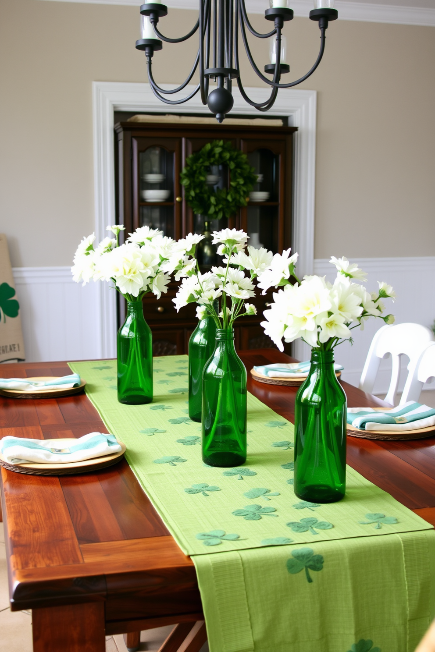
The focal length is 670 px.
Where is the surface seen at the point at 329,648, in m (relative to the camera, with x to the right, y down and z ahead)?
(0.17, 0.49, 1.02)

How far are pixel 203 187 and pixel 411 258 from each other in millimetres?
1759

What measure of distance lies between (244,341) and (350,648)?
3.29m

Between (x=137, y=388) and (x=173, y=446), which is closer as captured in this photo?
(x=173, y=446)

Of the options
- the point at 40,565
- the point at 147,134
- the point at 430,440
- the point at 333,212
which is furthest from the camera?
the point at 333,212

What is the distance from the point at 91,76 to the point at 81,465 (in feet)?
10.9

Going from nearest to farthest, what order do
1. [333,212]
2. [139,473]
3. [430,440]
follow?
[139,473] → [430,440] → [333,212]

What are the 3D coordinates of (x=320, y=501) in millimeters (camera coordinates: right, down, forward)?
(187, 320, 1214)

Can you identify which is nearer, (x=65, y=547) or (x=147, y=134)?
(x=65, y=547)

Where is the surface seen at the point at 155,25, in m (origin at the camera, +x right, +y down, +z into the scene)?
(-0.17, -0.84, 1.85)

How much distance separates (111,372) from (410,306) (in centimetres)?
324

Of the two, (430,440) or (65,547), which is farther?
(430,440)

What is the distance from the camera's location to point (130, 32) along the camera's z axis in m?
4.12

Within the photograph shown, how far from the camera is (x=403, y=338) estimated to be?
2.34 meters

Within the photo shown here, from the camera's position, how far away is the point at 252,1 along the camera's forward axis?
14.0ft

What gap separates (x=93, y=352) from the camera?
4340 mm

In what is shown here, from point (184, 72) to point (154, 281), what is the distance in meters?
2.96

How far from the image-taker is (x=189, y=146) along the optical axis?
13.3 ft

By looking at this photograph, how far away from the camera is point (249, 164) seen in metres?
4.25

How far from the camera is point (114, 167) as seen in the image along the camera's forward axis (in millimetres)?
4242

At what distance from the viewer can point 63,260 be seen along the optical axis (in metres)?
4.18

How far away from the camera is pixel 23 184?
160 inches

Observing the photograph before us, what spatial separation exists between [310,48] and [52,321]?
2.49 metres
